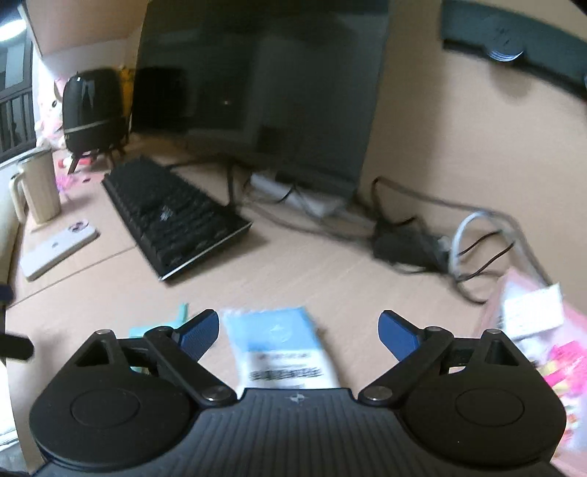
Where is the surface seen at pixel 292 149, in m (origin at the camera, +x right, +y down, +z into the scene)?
(-0.008, -0.125, 0.334)

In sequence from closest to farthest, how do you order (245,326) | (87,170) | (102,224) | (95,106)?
(245,326), (102,224), (95,106), (87,170)

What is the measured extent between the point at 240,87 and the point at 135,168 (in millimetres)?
302

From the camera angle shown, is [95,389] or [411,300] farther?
[411,300]

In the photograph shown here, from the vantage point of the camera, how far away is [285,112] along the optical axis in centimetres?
31.9

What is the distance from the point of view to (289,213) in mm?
452

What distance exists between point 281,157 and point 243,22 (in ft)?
0.764

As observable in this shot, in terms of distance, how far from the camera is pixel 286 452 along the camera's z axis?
0.039 meters

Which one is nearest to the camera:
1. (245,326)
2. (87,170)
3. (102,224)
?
(245,326)

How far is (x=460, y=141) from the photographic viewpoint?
0.308m

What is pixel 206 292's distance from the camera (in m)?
0.288

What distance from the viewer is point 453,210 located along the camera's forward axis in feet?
1.160

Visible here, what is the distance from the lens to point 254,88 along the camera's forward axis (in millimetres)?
336

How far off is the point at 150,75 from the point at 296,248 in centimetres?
58.2

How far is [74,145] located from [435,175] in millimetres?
868

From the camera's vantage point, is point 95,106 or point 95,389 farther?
point 95,106

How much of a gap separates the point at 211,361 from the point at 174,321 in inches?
2.30

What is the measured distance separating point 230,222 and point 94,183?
49.0cm

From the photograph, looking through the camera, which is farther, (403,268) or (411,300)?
(403,268)

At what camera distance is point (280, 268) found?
336 millimetres

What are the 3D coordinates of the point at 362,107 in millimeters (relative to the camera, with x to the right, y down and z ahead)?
(67, -149, 257)

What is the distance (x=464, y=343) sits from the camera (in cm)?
7.7

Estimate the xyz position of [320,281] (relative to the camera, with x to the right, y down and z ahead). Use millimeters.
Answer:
(24, 40, 322)
